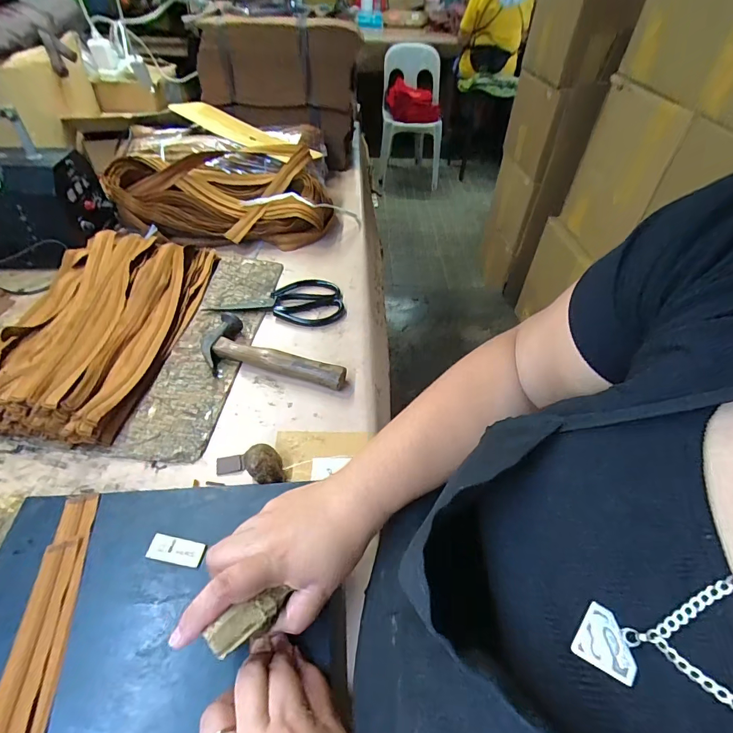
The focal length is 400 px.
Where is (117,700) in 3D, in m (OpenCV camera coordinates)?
(-0.183, 0.245, 0.295)

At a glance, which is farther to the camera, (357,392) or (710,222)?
(357,392)

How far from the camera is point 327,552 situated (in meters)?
0.306

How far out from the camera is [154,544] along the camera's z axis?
365 mm

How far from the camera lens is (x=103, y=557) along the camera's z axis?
1.181 ft

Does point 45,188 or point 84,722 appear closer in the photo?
point 84,722

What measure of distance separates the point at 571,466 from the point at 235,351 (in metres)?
0.444

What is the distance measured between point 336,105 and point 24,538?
1210mm

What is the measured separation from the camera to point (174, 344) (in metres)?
0.562

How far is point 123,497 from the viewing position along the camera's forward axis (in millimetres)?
397

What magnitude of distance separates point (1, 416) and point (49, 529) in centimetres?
15.6

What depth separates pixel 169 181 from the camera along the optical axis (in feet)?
2.363

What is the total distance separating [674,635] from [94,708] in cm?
37.5

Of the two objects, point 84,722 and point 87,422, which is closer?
point 84,722

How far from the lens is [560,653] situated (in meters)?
0.154

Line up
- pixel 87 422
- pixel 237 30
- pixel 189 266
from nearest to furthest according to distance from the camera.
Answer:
1. pixel 87 422
2. pixel 189 266
3. pixel 237 30

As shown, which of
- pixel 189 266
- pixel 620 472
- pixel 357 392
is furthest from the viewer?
pixel 189 266

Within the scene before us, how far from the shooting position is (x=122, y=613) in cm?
33.2

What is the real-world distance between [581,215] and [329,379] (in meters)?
1.442

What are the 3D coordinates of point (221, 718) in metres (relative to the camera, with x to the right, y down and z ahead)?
(-0.093, 0.226, 0.258)

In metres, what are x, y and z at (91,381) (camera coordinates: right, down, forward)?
(-0.319, 0.018, 0.466)

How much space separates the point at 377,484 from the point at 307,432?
17.5cm

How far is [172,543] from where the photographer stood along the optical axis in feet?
1.204
